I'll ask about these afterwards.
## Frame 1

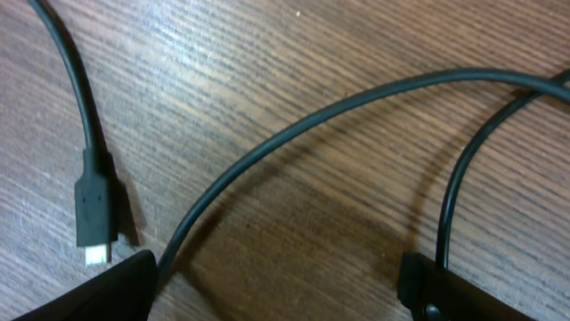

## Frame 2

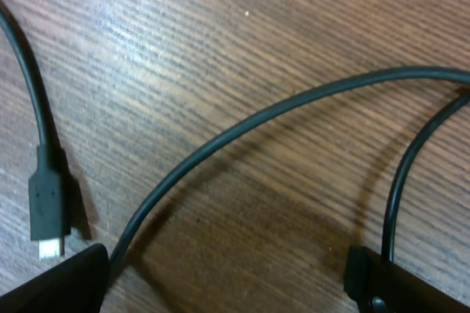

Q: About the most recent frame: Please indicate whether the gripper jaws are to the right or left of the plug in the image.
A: right
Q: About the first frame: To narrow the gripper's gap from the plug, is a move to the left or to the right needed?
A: left
